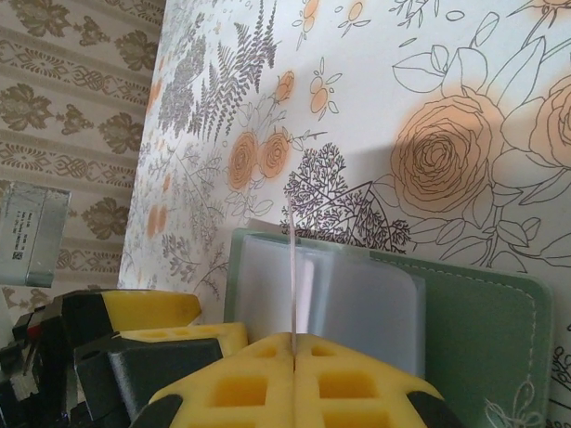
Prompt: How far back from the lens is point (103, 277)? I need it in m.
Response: 0.588 metres

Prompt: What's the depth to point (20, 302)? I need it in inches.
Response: 20.4 inches

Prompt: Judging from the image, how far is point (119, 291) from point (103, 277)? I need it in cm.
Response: 40.7 centimetres

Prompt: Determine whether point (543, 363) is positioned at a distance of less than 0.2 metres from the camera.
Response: yep

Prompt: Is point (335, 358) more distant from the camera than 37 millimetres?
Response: yep

